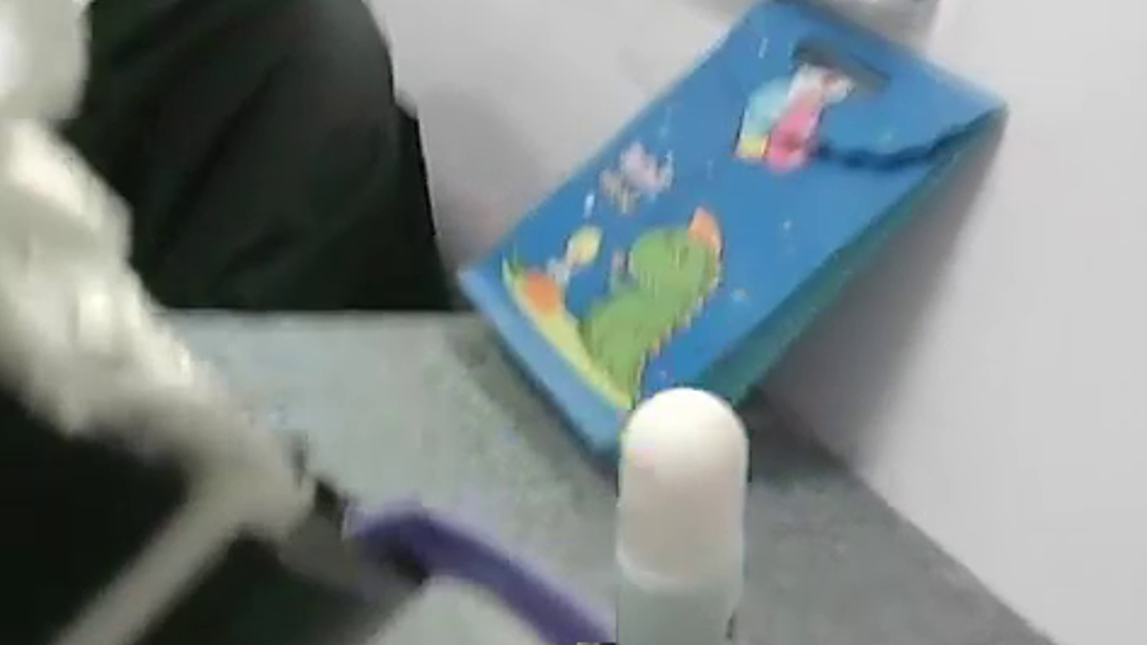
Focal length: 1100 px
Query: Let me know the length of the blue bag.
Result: 251mm
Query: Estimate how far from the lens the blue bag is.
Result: 555mm
